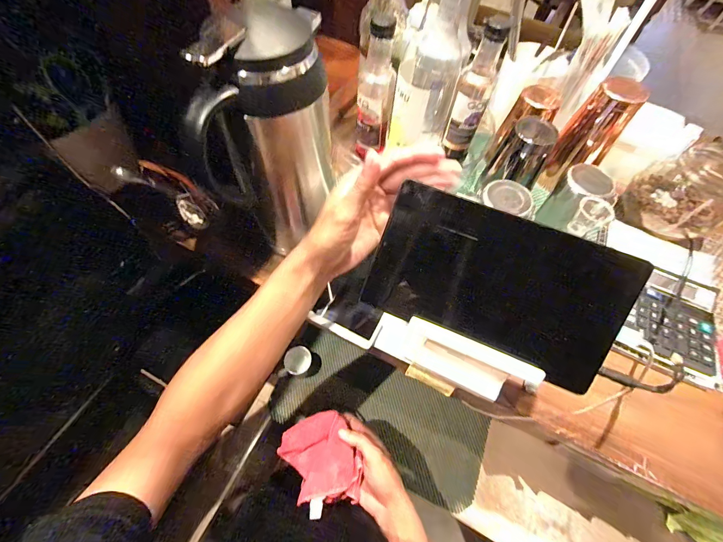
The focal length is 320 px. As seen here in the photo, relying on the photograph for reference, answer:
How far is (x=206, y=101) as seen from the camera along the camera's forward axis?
263 millimetres

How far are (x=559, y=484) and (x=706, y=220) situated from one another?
534mm

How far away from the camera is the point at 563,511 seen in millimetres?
599

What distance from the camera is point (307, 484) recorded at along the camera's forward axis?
0.43 m

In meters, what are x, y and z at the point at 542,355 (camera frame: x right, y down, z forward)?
(0.176, 0.082, 0.311)

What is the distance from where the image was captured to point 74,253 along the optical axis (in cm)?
43.7

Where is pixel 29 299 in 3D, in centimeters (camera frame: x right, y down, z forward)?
(-40.9, 3.5, 39.2)

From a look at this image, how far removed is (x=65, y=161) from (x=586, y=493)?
39.30 inches

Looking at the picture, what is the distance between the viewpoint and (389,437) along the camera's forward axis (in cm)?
65.4

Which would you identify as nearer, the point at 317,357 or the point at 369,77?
the point at 369,77

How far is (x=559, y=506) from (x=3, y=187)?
96.5 centimetres

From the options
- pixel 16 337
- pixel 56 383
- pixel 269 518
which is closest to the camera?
pixel 16 337

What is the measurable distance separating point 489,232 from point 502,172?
0.609 feet

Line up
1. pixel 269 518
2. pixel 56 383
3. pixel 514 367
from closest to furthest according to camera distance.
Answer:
1. pixel 514 367
2. pixel 56 383
3. pixel 269 518

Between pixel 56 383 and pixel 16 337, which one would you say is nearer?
pixel 16 337

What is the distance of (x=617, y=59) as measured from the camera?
1.704ft

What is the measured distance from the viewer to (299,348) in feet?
2.20

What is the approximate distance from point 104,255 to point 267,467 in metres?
0.48

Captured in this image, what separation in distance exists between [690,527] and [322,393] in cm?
57.0

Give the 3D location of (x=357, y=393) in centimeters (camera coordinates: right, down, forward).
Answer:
(-0.8, 26.3, 68.4)

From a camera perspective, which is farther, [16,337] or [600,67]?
[600,67]

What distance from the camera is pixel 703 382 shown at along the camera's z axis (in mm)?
408

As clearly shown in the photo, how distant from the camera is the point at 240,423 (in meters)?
0.64
